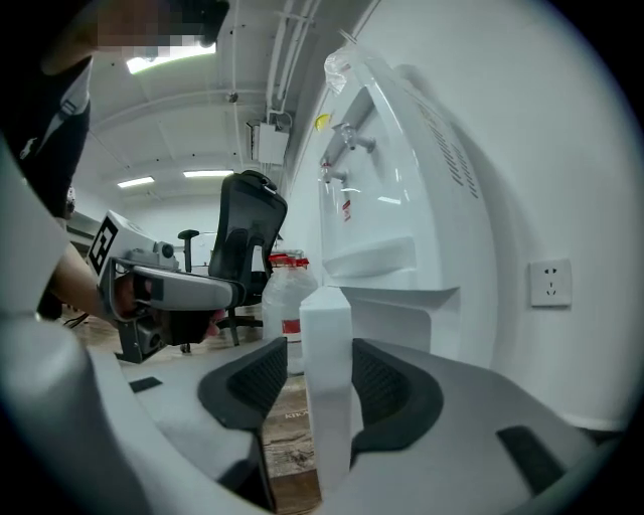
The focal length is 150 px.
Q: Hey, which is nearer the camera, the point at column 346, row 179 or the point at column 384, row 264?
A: The point at column 384, row 264.
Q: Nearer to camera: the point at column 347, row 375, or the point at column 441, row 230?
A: The point at column 347, row 375.
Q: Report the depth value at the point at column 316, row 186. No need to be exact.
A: 55 inches.
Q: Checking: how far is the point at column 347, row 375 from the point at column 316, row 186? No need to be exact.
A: 61 inches.
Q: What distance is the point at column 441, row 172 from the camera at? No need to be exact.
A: 6 inches.
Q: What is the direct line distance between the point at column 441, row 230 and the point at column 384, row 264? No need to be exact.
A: 3 inches.
